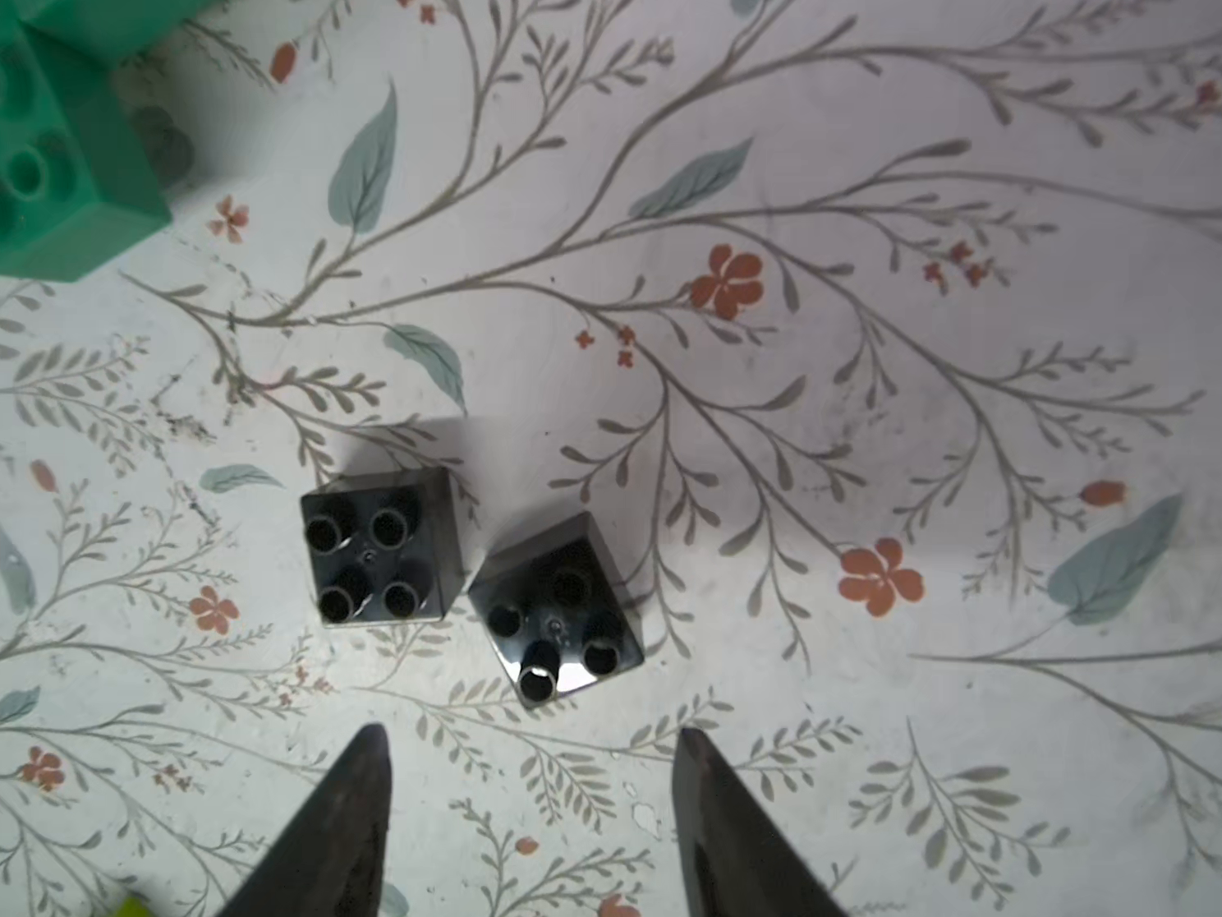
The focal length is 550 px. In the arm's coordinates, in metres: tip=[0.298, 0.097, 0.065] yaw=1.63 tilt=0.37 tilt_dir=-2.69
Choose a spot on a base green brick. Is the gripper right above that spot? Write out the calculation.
Base green brick: at (15, 121)
Going straight down, the gripper lands at: (557, 658)
Error right in the picture: about -0.105 m
Error up in the picture: about 0.107 m
Picture right, in the arm's axes = (cos(yaw), sin(yaw)) = (cos(1.63), sin(1.63)) = (-0.059, 0.998)
Picture up, in the arm's axes = (-sin(yaw), cos(yaw)) = (-0.998, -0.059)
Move = error right * picture right + error up * picture up = -0.105 * (-0.059, 0.998) + 0.107 * (-0.998, -0.059) = (-0.101, -0.111) m
New position = tip + move = (0.298, 0.097) + (-0.101, -0.111) = (0.197, -0.014) m
Distance to move = sqrt((-0.101)^2 + (-0.111)^2) = 0.150 m
Lined up (within 0.02 m)? 0.150 >= 0.02, so no
